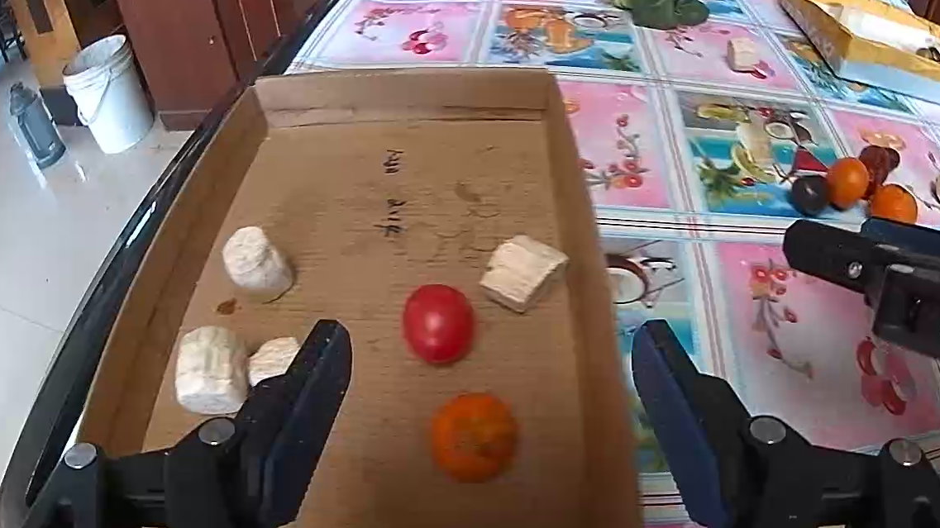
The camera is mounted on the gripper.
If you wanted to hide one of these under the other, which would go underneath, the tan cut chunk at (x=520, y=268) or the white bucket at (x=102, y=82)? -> The tan cut chunk.
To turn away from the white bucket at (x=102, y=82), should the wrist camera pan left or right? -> Right.
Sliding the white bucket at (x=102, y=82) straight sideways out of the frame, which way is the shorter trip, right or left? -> Left.
